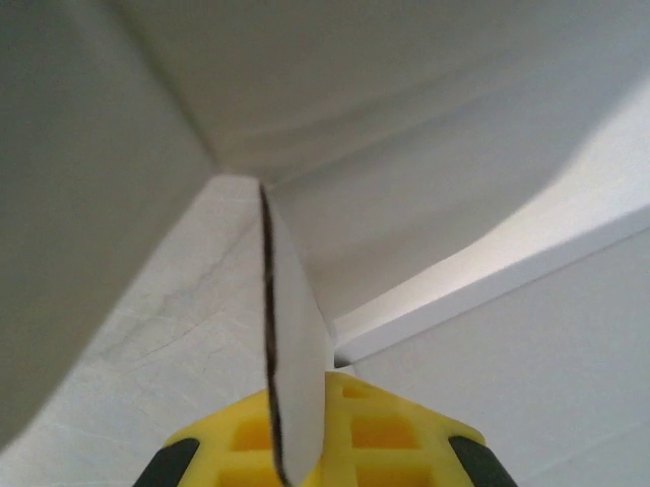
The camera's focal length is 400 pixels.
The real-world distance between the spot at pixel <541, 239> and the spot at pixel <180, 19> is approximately 19.4 cm.
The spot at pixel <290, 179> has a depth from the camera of 18.1 cm.
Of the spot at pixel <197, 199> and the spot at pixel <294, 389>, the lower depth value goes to the spot at pixel <294, 389>.
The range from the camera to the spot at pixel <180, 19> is 17.7 cm.
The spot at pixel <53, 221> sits 17.7 cm from the camera.
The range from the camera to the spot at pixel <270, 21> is 17.8 cm.
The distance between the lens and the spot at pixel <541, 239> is 18.6 cm.
